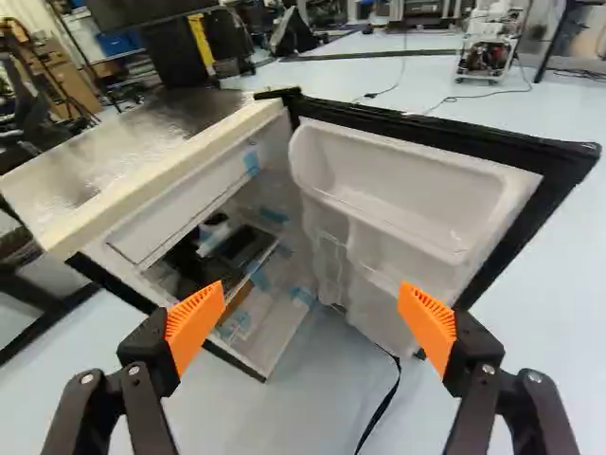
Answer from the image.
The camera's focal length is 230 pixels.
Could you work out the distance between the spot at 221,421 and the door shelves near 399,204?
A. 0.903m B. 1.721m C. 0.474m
A. 0.903m
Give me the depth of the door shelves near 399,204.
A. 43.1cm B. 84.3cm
A. 43.1cm
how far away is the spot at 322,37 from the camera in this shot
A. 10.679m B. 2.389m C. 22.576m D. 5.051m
D. 5.051m
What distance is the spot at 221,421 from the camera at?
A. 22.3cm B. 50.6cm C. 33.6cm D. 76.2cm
D. 76.2cm
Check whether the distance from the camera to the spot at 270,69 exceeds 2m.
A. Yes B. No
A. Yes
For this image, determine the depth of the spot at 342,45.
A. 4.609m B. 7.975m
A. 4.609m
